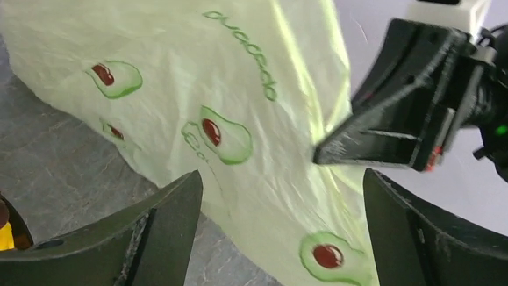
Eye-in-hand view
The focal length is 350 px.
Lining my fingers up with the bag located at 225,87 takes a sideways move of 39 millimetres to the left.
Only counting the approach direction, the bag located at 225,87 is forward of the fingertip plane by 95 millimetres.
